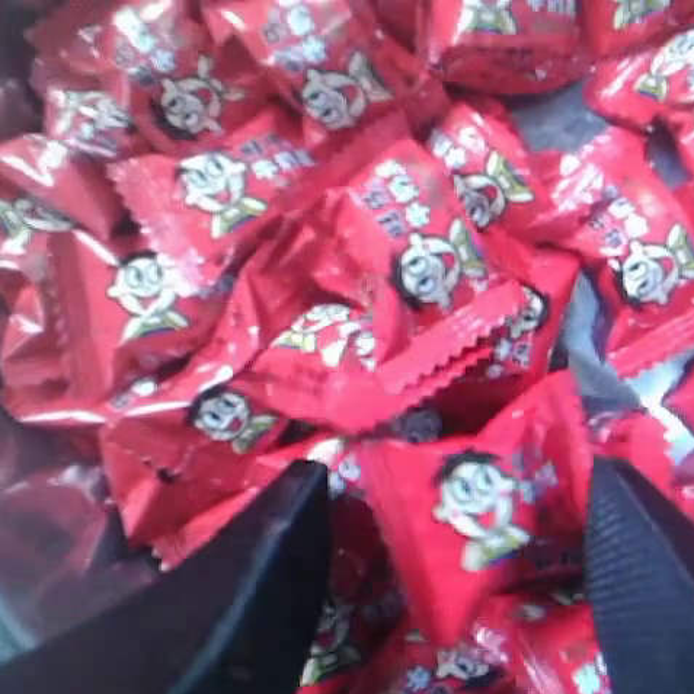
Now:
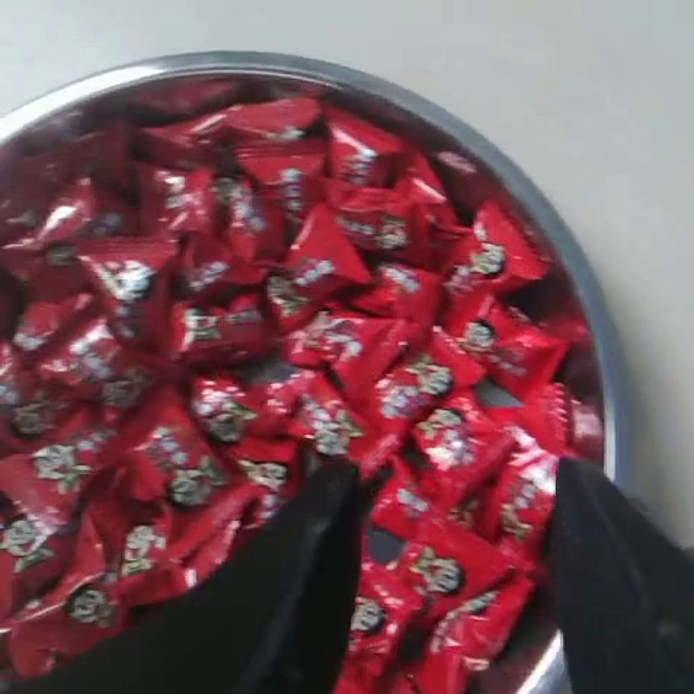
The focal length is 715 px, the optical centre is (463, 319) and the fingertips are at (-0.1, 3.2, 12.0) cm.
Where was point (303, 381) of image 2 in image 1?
[615, 156]
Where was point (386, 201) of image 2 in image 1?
out of view
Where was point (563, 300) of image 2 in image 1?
out of view
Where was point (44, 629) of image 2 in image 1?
[153, 434]
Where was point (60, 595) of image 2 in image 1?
[185, 389]
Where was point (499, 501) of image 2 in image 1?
out of view
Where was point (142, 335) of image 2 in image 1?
[387, 6]
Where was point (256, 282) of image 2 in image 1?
out of view
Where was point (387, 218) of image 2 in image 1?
out of view
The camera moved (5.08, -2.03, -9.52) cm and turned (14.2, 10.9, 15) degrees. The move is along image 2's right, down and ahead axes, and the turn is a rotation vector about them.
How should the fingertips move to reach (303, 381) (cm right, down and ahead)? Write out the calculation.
Match in image 1: (615, 156)
Lens distortion: small
With the camera's turn undone = (615, 156) rotated by (-14.2, -10.9, -15) degrees = (453, 321)
Parallax in x = 453 - 303 = 150 px
Pixels from centre = 453 - 463 = -10 px
Depth = (focal length * move right - pixels from centre * move ahead) / parallax = (715 * 5.08 - (-10) * (-9.52)) / 150 = (3632.2 - 95.2) / 150 = 3537 / 150 = 23.6 cm
Right of the camera = (x - centre x) * depth / focal length = (303 - 463) * 23.6 / 715 = -5.3 cm
Down from the camera = (y - centre y) * depth / focal length = (381 - 319) * 23.6 / 715 = 2.0 cm
From the fingertips = (right, down, depth) - fingertips = (-5.3, 2.0, 23.6) - (-0.1, 3.2, 12.0) = (-5.2, -1.2, 11.6) cm
Between the fingers? no
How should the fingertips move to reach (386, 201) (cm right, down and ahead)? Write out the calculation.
Match in image 1: out of view, so can't triangulate
Depth by eye ≈ 23.3 cm
Right of the camera = (x - centre x) * depth / focal length = (386 - 463) * 23.3 / 715 = -2.5 cm
Down from the camera = (y - centre y) * depth / focal length = (201 - 319) * 23.3 / 715 = -3.8 cm
From the fingertips = (right, down, depth) - fingertips = (-2.5, -3.8, 23.3) - (-0.1, 3.2, 12.0) = (-2.4, -7.0, 11.3) cm
Between the fingers? no
